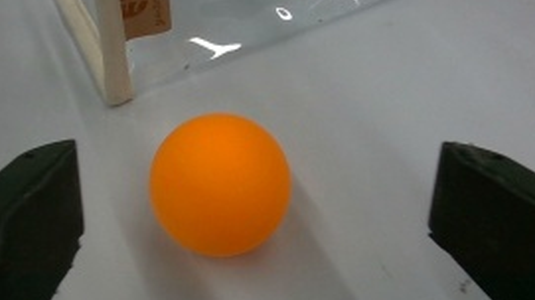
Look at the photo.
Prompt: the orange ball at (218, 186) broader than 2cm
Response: yes

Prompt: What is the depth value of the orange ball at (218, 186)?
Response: Close to 10.6cm.

